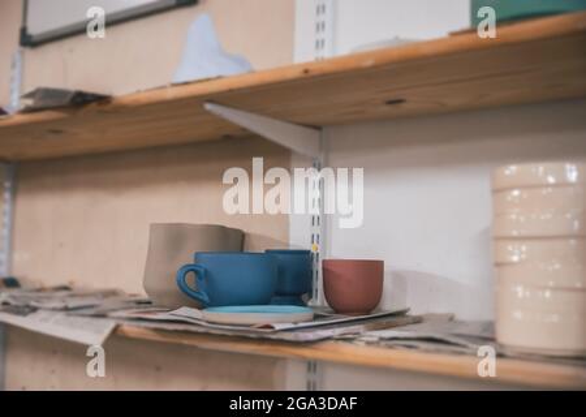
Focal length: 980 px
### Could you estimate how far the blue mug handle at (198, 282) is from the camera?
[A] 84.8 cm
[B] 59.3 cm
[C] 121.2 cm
C

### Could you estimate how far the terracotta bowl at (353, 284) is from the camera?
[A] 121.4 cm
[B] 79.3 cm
A

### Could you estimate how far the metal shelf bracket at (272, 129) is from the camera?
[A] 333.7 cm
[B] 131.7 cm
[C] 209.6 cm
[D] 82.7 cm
B

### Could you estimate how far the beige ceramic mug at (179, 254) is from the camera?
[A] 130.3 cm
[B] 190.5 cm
A

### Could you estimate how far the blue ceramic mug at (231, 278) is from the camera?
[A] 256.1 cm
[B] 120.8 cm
B

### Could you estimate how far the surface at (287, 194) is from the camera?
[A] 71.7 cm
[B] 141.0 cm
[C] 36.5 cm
B

